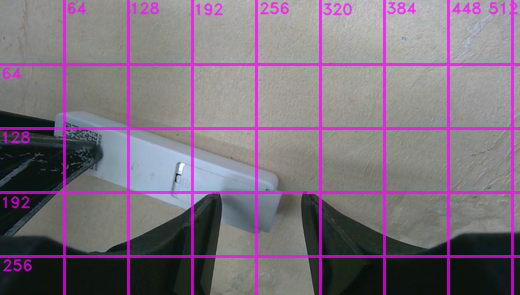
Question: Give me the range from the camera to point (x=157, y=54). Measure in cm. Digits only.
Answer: 17

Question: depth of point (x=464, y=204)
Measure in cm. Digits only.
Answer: 16

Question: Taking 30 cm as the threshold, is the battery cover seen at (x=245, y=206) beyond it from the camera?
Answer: No.

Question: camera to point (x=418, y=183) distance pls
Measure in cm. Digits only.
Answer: 16

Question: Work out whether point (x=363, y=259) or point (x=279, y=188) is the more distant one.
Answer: point (x=279, y=188)

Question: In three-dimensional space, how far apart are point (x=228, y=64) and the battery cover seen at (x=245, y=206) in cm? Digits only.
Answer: 9

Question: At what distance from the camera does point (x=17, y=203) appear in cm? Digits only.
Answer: 13

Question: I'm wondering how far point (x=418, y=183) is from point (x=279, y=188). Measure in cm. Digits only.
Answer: 9

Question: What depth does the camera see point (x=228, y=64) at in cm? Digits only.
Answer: 17

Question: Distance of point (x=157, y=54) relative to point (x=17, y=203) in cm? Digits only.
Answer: 11

